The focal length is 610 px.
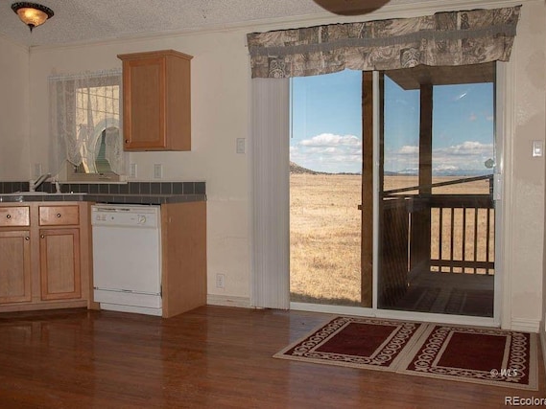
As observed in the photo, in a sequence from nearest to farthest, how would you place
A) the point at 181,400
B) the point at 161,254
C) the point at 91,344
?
the point at 181,400, the point at 91,344, the point at 161,254

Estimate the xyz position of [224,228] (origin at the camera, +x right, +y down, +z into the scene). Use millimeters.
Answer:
(-405, 199, 5059)

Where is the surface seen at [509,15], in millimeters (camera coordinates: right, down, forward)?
(1554, -1245, 4065)

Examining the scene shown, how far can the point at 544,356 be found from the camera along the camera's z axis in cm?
346

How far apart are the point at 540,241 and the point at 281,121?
6.71 feet

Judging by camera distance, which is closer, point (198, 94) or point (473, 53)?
point (473, 53)

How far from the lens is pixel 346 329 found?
4231 millimetres

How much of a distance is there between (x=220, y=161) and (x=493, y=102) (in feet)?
7.03

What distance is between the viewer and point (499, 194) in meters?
4.21

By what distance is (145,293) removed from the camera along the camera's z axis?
464 centimetres

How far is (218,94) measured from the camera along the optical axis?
503 cm

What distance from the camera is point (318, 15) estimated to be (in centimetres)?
462

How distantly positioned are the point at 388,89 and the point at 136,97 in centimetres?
201

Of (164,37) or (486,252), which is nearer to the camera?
(486,252)

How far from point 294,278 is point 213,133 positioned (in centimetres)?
136

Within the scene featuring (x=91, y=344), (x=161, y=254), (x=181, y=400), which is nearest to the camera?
(x=181, y=400)

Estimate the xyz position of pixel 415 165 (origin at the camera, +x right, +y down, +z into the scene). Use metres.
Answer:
(1.04, -0.29, 4.47)

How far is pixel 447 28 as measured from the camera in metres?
4.22

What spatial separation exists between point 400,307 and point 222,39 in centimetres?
256

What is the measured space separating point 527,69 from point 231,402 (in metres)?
2.89

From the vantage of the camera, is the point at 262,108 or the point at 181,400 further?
the point at 262,108

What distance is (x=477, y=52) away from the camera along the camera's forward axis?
4.15 metres

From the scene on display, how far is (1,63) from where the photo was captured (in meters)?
5.48
